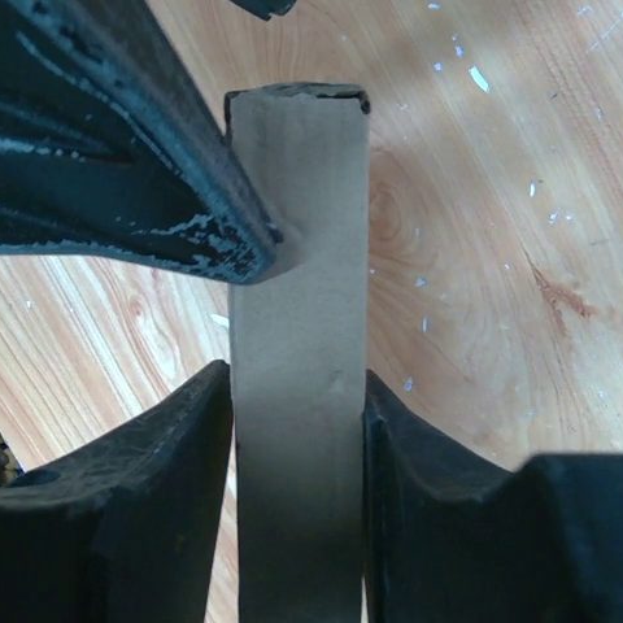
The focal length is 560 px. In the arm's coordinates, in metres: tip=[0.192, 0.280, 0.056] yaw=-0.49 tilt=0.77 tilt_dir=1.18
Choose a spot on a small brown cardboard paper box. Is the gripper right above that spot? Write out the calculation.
Small brown cardboard paper box: at (300, 260)
Where the gripper would land: (290, 375)
Error right in the picture ≈ 0.009 m
Error up in the picture ≈ 0.032 m
Picture right, in the arm's axes = (cos(yaw), sin(yaw)) = (cos(-0.49), sin(-0.49)) = (0.882, -0.471)
Picture up, in the arm's axes = (-sin(yaw), cos(yaw)) = (0.471, 0.882)
Move = error right × picture right + error up × picture up = 0.009 × (0.882, -0.471) + 0.032 × (0.471, 0.882) = (0.023, 0.024) m
Target = tip + move = (0.192, 0.280) + (0.023, 0.024) = (0.215, 0.304) m
Length of the move = √(0.023² + 0.024²) = 0.033 m
Lined up (within 0.02 m)? 0.033 ≥ 0.02, so no
